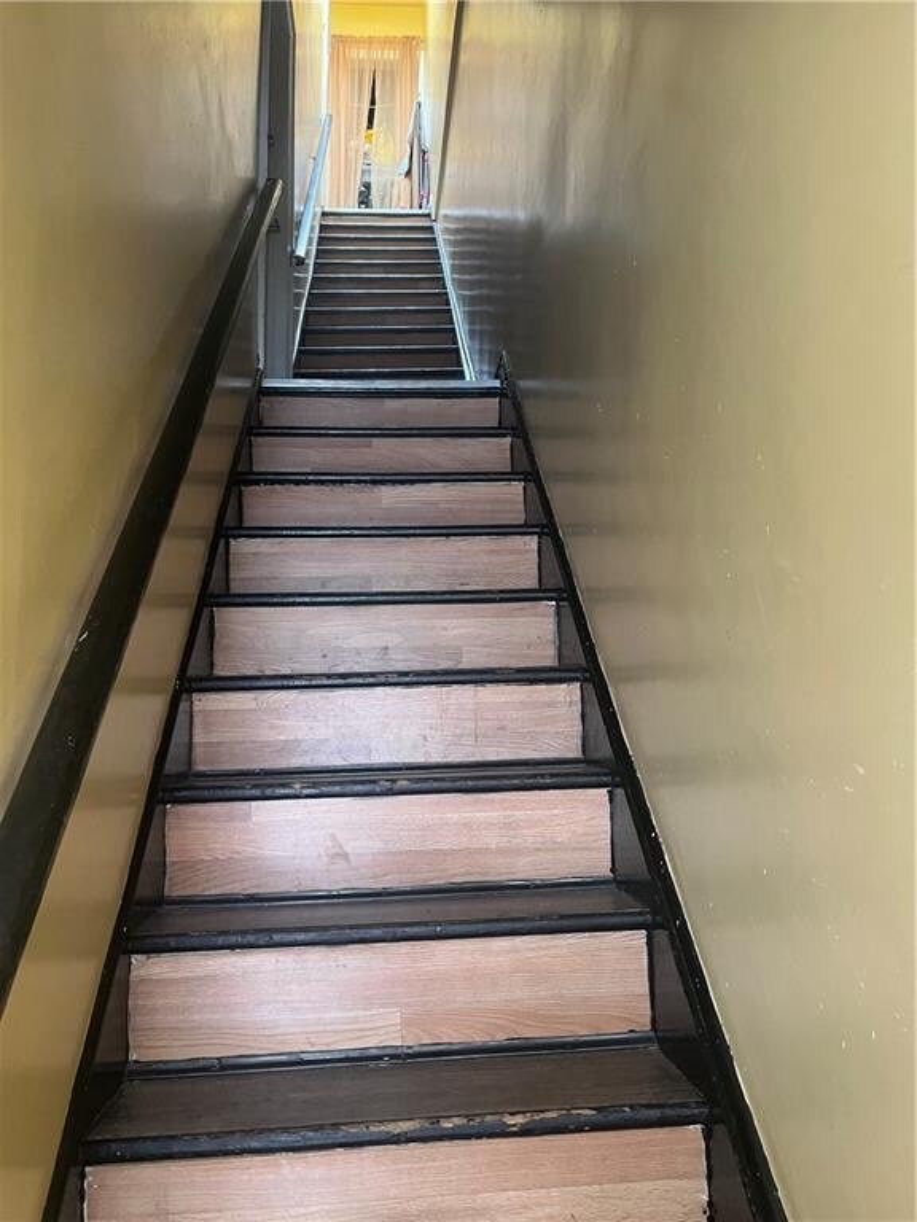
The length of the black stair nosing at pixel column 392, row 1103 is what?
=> Around 0.86 meters, longest side.
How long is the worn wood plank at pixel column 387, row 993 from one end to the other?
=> Estimated 0.79 meters.
